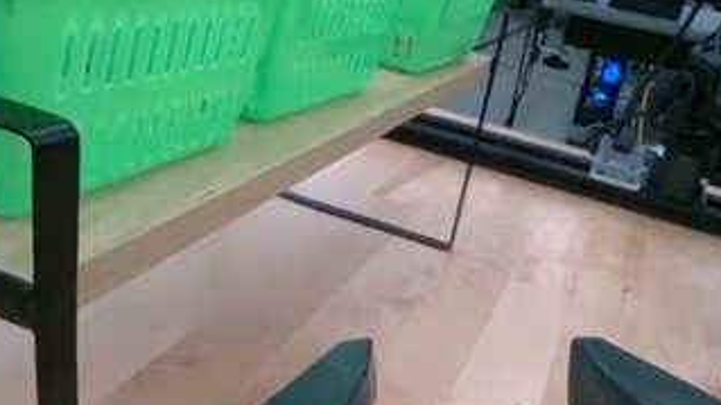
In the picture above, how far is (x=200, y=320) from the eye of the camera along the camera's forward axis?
40.5 centimetres

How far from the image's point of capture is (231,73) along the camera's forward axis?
0.224 meters

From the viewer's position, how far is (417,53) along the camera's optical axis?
378mm

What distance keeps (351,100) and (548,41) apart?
0.985 m

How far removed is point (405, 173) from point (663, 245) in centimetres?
23.4

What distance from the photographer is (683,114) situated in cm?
65.5

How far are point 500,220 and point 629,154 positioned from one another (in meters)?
0.201

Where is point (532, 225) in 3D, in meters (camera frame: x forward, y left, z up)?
(0.603, -0.144, -0.019)

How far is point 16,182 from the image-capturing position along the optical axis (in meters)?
0.164

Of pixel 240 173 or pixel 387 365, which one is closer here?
pixel 240 173

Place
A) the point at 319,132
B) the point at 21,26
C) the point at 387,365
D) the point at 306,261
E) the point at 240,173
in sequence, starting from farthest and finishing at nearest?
the point at 306,261 > the point at 387,365 > the point at 319,132 > the point at 240,173 > the point at 21,26

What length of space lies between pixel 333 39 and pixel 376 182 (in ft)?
1.169

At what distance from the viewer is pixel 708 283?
0.552m

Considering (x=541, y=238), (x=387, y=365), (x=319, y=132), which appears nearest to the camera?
(x=319, y=132)

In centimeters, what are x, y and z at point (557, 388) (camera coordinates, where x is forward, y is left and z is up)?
(39.4, -10.9, -10.2)

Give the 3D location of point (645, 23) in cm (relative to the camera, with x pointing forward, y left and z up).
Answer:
(112.0, -44.3, 27.7)

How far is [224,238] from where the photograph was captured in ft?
1.631

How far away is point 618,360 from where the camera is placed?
0.092 meters

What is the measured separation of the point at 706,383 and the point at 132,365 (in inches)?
12.79

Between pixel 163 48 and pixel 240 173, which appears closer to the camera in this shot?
pixel 163 48

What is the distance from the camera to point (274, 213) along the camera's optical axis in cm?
54.4

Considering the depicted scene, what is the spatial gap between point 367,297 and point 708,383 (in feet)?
0.698
